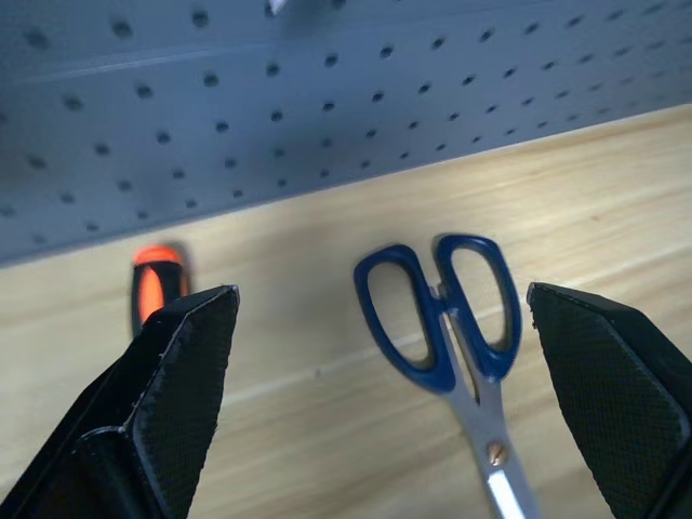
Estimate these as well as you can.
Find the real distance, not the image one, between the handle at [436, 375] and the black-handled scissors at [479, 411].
2.5 cm
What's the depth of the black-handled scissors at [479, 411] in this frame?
19.4 cm
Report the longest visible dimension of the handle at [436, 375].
7.7 cm
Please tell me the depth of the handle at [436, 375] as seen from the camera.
19.9 cm
